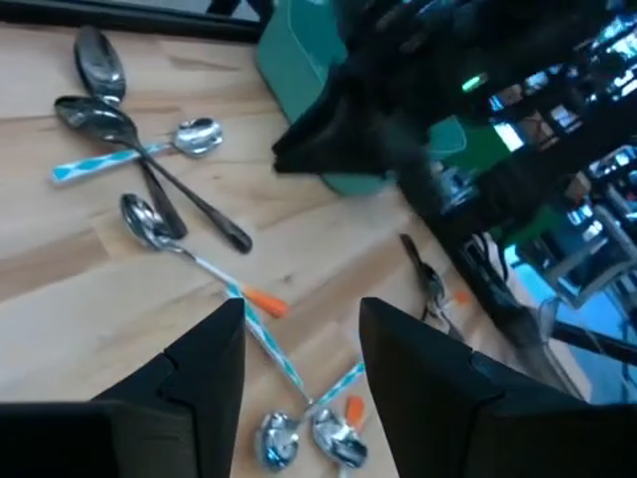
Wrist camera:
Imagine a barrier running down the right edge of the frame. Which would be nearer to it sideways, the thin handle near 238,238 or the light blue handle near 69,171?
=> the thin handle
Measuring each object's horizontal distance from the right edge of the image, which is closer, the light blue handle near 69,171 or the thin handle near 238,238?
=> the thin handle
